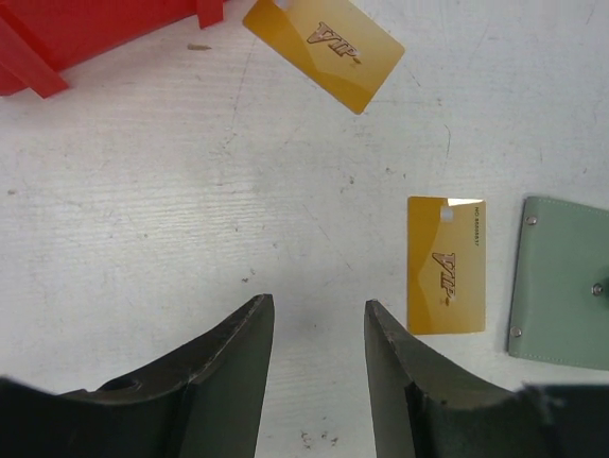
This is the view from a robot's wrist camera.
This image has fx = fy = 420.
In three-dimensional space, how far apart are the red plastic bin @ (x=44, y=37) and the card holder @ (x=574, y=282) in cm? Answer in JSON.
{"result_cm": 31.7}

camera to the card holder distance pls
(Unit: cm) Answer in JSON.
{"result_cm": 26.7}

What size is the gold credit card @ (x=447, y=227) along its longest edge in cm? Answer in JSON.
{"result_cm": 8.4}

What's the camera's distance to the red plastic bin in cm? Answer in JSON.
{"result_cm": 18.3}

